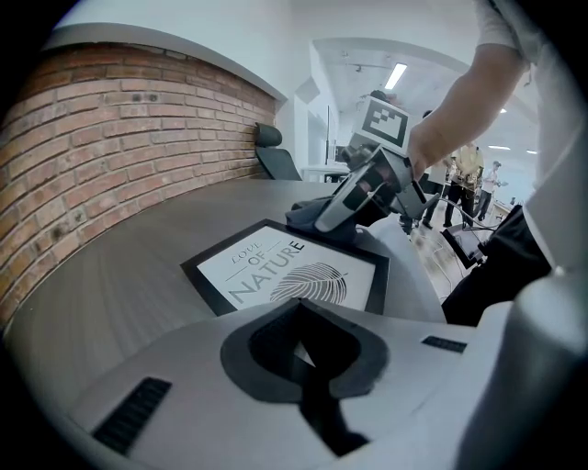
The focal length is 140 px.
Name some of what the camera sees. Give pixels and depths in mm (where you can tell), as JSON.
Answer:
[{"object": "brick wall", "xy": [110, 148]}, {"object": "dark chair", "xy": [273, 153], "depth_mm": 962}]

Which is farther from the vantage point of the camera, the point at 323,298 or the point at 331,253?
the point at 331,253

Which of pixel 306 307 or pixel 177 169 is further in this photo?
pixel 177 169

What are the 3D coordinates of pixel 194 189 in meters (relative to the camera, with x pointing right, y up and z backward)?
(-0.506, 0.211, -0.576)

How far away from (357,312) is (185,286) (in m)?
0.171

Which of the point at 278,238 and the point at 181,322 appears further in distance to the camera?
the point at 278,238

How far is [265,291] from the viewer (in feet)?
0.403

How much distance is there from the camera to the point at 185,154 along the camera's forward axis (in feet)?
1.591

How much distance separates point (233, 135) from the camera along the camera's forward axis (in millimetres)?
722

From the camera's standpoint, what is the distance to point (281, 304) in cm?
9.5

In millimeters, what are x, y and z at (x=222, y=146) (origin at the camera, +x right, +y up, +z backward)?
(-430, 500, -673)

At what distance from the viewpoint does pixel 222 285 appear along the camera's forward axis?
0.125 meters

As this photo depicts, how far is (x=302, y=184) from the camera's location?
583 mm

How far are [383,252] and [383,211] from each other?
0.209 feet

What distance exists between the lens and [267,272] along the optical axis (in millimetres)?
145

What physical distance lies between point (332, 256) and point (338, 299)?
60mm

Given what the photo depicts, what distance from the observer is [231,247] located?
17.9cm

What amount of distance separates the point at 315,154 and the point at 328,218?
235.0 cm
